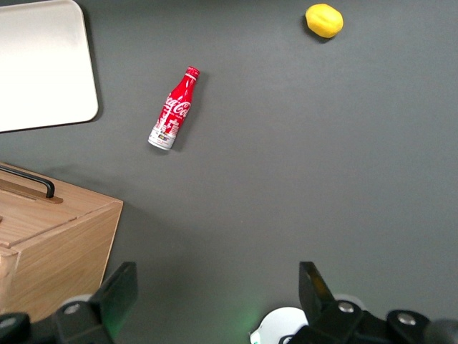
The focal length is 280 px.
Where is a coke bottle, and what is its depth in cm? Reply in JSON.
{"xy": [177, 105], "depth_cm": 58.6}
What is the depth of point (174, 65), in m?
0.614
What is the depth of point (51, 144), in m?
0.640
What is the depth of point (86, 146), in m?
0.638
